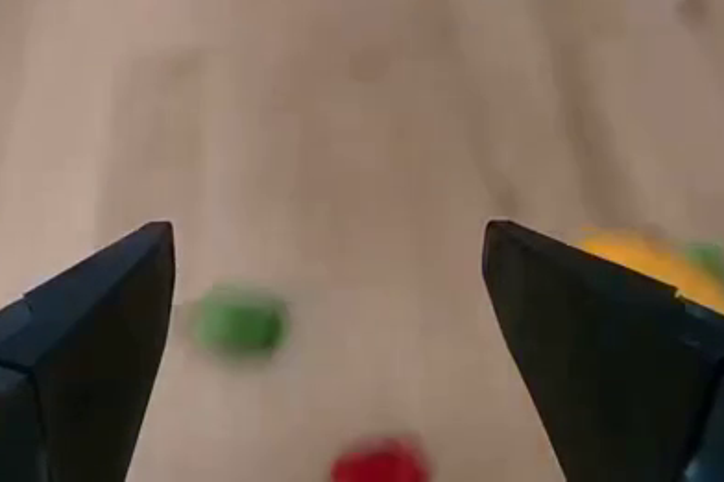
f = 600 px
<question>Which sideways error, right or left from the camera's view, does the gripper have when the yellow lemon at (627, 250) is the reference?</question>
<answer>Left.</answer>
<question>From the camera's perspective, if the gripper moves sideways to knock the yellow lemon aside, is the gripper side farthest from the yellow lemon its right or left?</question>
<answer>Left.</answer>
